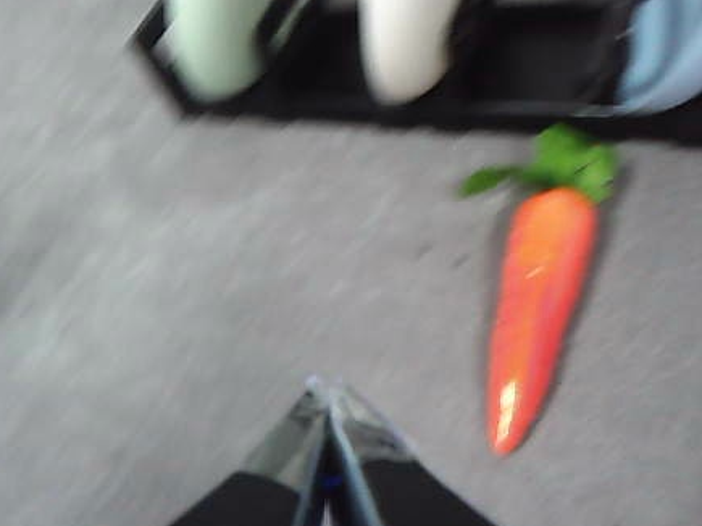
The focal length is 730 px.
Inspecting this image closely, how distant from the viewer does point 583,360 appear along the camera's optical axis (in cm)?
36.7

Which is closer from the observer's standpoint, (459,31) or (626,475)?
(626,475)

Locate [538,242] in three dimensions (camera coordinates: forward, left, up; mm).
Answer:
(375, -95, 10)

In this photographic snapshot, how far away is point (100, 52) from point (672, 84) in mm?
508

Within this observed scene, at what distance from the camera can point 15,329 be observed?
49.1 cm

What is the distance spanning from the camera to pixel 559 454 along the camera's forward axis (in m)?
0.344

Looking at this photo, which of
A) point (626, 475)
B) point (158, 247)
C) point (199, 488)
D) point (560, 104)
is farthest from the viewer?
point (158, 247)

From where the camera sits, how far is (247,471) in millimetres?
96

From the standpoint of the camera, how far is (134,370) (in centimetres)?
44.2

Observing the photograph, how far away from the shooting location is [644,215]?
40.6cm

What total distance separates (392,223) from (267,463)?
0.360 meters

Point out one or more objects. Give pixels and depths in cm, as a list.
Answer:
- carrot [538, 288]: 36.5 cm

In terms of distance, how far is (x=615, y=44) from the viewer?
45.7 centimetres

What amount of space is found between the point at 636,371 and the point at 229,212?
0.278 m

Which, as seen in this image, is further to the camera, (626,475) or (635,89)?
(635,89)

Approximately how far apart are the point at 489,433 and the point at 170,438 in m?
0.177

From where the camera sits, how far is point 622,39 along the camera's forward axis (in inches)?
17.78

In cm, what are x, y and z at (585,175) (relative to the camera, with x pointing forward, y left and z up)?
(40.3, -12.8, 4.8)
